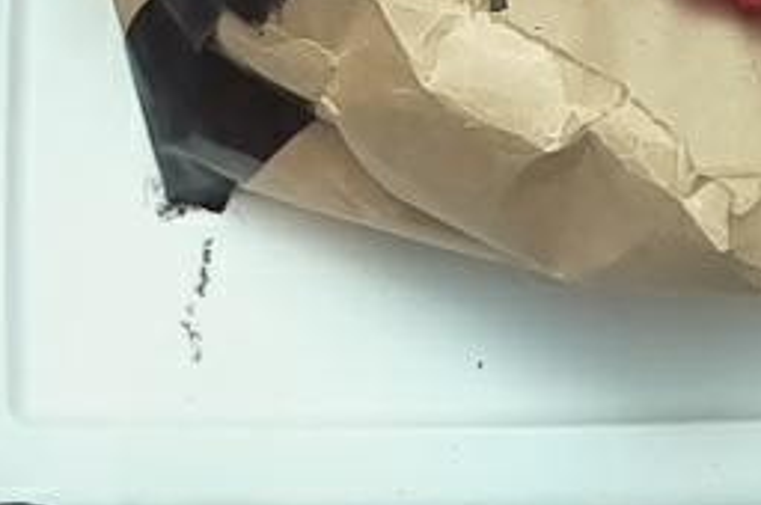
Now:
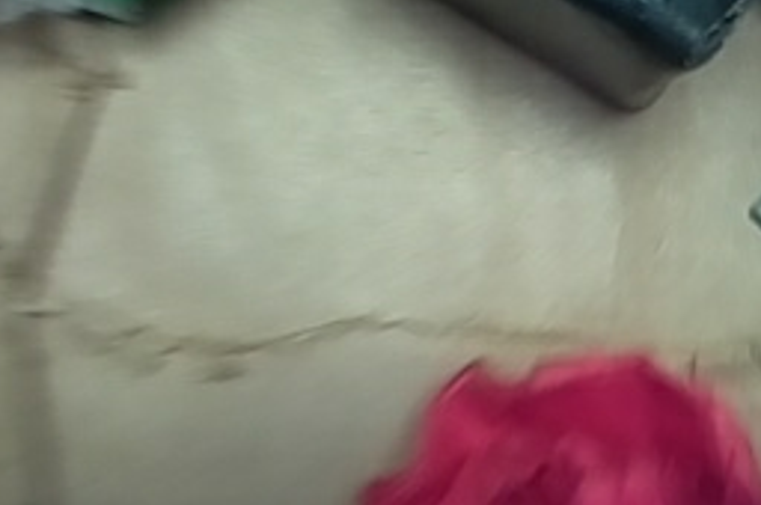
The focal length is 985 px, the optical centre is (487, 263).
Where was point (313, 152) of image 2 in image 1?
out of view
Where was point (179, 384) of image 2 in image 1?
out of view
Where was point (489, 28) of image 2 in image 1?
out of view
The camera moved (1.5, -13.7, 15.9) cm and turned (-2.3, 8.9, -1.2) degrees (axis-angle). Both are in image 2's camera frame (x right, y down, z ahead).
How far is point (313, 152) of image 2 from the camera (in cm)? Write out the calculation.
Match in image 1: out of view, so can't triangulate
Depth ≈ 13.2 cm
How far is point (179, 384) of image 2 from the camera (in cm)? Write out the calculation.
Match in image 1: out of view, so can't triangulate
Depth ≈ 12.7 cm
